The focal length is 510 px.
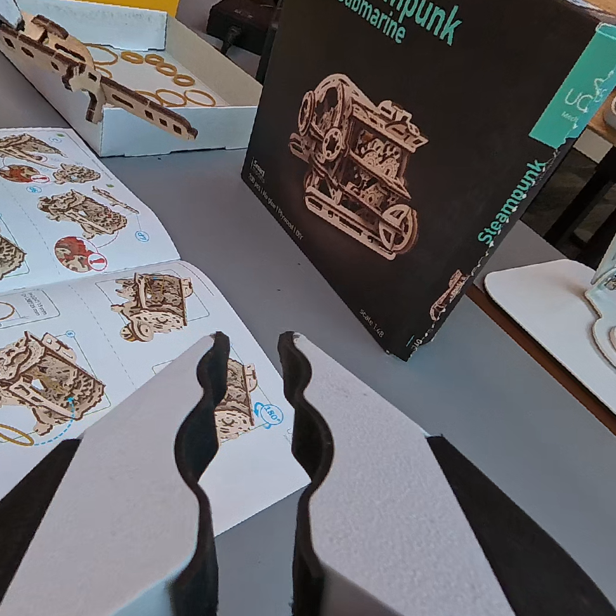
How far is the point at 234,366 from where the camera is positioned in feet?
0.815

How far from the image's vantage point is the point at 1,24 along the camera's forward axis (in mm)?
207

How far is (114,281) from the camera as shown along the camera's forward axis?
0.852ft

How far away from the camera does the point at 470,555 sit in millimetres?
71

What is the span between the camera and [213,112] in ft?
1.311

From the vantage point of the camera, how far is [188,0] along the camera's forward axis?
0.726m

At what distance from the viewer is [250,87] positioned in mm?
478

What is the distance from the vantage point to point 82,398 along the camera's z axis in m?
0.201
